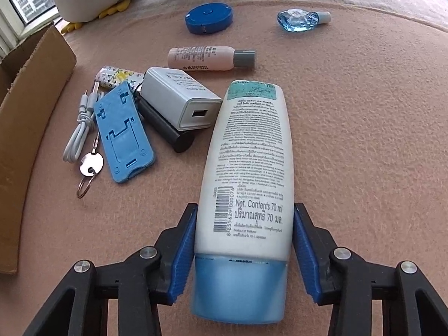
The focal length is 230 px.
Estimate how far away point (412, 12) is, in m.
0.229
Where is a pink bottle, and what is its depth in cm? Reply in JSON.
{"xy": [210, 58], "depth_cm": 16.8}
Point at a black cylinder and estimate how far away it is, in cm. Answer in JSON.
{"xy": [168, 128], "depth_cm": 14.0}
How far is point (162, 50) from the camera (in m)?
0.203
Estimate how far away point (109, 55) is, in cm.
21.5
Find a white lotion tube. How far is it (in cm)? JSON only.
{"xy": [249, 173], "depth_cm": 10.4}
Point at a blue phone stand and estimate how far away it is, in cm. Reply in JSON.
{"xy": [123, 132], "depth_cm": 14.9}
